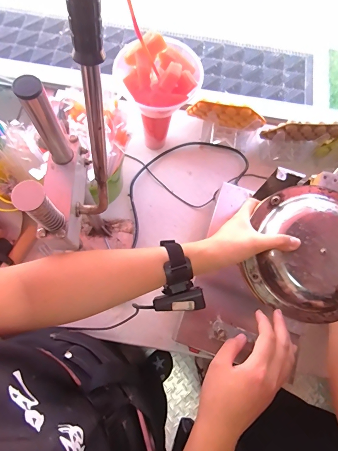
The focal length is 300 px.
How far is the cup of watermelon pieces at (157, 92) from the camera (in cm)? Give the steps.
Edge pixels: (199, 58), (145, 142)
Actual size ≈ 21.5 cm
Size in the image = √((199 − 145)² + (142 − 58)²) = 100 px
Depth = focal length × actual size / size in the image = 300 × 21.5 / 100 = 64.5 cm
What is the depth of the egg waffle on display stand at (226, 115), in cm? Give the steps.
Edge pixels: (186, 110), (265, 121)
Actual size ≈ 17.9 cm
Size in the image = √((265 − 186)² + (121 − 110)²) = 80 px
Depth = focal length × actual size / size in the image = 300 × 17.9 / 80 = 67.1 cm
